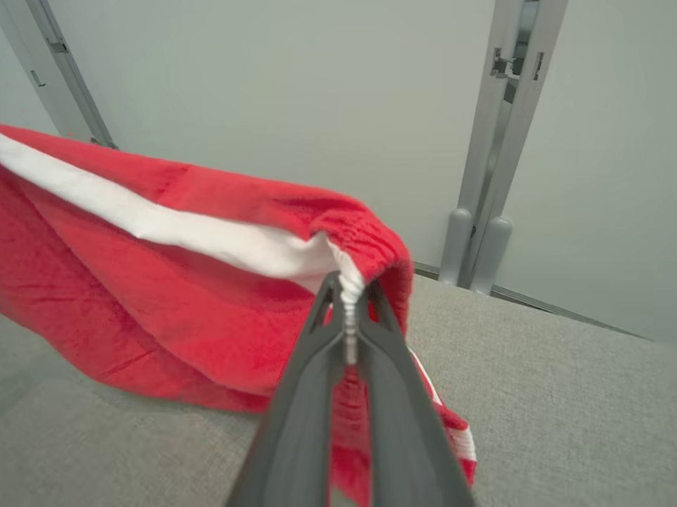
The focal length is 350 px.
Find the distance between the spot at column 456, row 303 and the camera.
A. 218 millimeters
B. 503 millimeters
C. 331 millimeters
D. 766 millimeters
C. 331 millimeters
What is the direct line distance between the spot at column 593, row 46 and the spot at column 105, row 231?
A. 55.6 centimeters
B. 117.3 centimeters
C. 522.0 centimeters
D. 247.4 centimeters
A. 55.6 centimeters
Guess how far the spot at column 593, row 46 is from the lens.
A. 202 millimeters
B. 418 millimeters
B. 418 millimeters
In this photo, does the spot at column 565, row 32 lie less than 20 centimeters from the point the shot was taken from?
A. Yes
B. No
B. No
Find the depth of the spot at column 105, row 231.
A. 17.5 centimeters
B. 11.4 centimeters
A. 17.5 centimeters
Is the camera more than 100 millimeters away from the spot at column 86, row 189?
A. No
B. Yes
B. Yes
